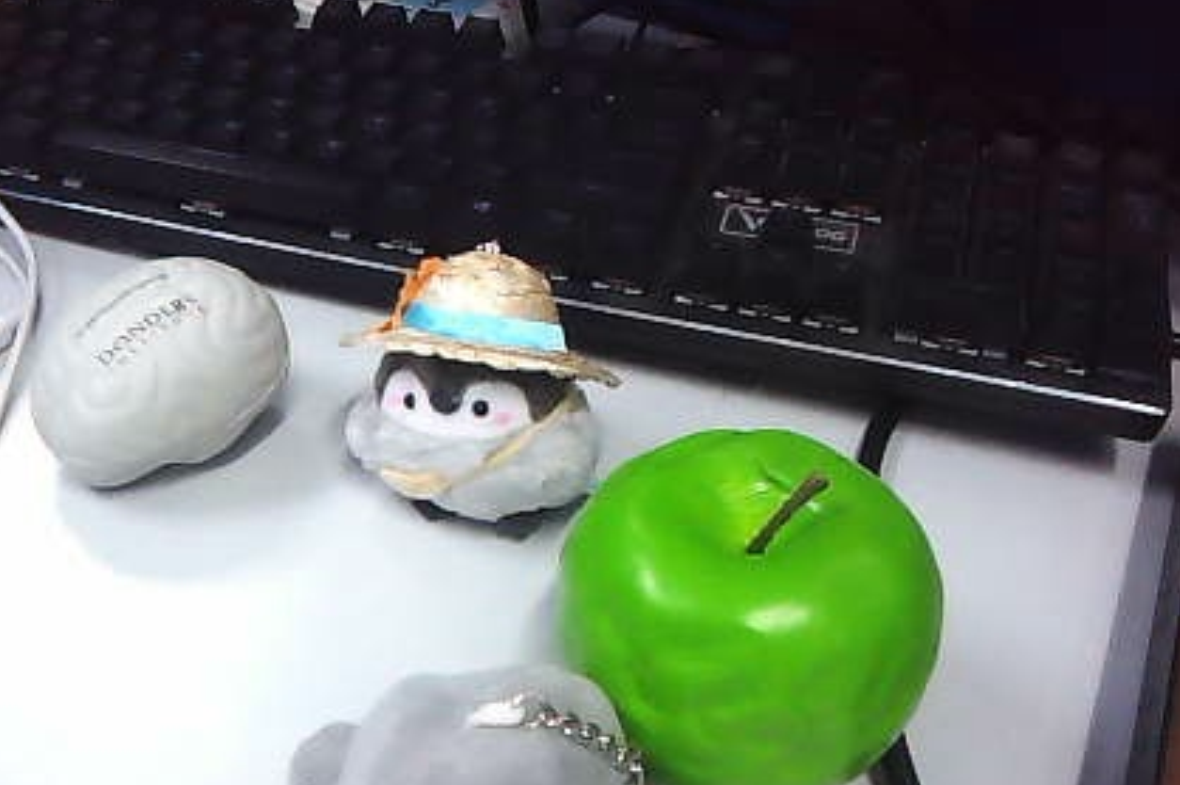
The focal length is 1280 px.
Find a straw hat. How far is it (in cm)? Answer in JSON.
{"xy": [470, 309], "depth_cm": 32.5}
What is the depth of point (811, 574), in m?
0.248
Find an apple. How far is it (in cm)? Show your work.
Position in the image: (752, 591)
Edge pixels: (651, 452), (863, 769)
Apparent size = sqrt((863 - 651)**2 + (769 - 452)**2) = 381 px
Physical size ~ 7.8 cm
Depth = focal length * physical size / apparent size = 1280 * 7.8 / 381 = 26.2 cm
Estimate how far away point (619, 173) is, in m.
0.413
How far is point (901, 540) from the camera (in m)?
0.258
